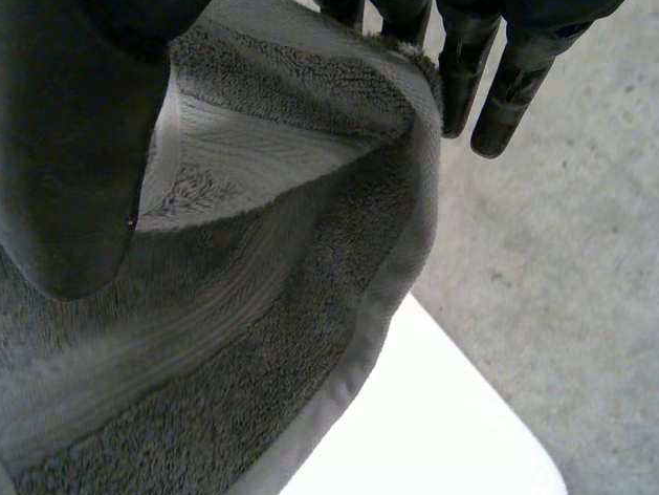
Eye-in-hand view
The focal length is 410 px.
> Estimate the real-world distance between pixel (513, 473) and pixel (573, 457). (in cm)
16.0 cm
> Estimate the real-world distance between pixel (593, 160) and pixel (537, 185). (in cm)
6.7 cm
> Estimate the real-world distance between pixel (526, 306) and pixel (613, 54). (in cm)
32.4 cm
> Compute the depth difference, pixel (573, 457) minus pixel (487, 449). (in cm)
10.3 cm
> Let me know the depth of pixel (613, 54). (in cm)
48.8 cm
